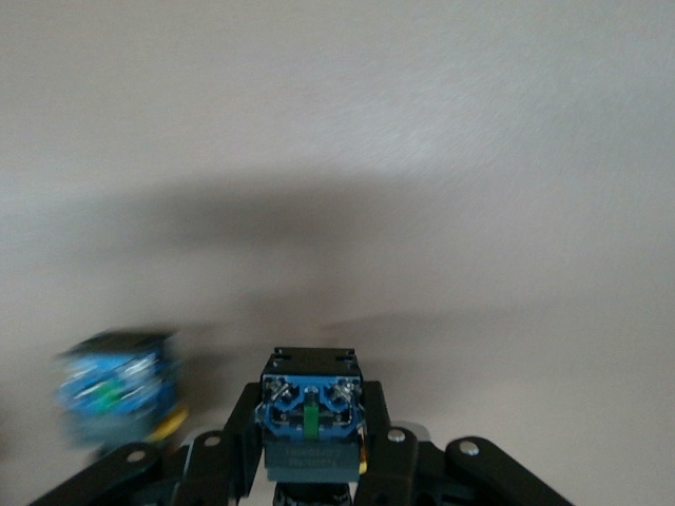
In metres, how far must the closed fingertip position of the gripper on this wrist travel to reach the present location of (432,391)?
0.057

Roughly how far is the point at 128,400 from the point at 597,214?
0.205 meters

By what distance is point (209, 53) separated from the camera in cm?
15.8

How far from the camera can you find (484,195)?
168 millimetres

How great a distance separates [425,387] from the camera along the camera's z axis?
184mm

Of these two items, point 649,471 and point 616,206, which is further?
point 649,471

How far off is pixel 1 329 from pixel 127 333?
0.057 m

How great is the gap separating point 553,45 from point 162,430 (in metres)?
0.221

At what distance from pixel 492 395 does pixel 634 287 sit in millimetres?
78

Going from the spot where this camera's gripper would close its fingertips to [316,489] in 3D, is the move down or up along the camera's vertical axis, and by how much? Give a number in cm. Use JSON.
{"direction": "down", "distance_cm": 2.1}

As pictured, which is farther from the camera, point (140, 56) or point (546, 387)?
point (546, 387)

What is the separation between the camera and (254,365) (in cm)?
18.3

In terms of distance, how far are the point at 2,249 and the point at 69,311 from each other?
0.122 ft

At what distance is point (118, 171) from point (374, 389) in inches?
5.29

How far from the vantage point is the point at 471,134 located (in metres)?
0.164

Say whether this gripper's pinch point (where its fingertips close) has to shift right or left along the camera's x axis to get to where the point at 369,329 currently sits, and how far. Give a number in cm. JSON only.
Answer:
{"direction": "right", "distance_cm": 2.4}

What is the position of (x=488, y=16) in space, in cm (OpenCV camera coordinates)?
(5.7, -9.2, 15.5)

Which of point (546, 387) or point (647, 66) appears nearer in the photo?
point (647, 66)

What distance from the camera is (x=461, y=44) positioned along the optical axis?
0.516 feet

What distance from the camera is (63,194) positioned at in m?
0.168

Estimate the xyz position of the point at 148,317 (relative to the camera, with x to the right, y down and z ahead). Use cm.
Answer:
(-8.4, 2.8, 17.9)

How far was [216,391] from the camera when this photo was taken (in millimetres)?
186

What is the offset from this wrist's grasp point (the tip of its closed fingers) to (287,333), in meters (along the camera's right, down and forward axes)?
(-0.012, -0.025, 0.016)

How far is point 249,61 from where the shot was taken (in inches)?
6.23

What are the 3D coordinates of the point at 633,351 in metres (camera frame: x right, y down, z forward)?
(0.131, 0.043, 0.181)
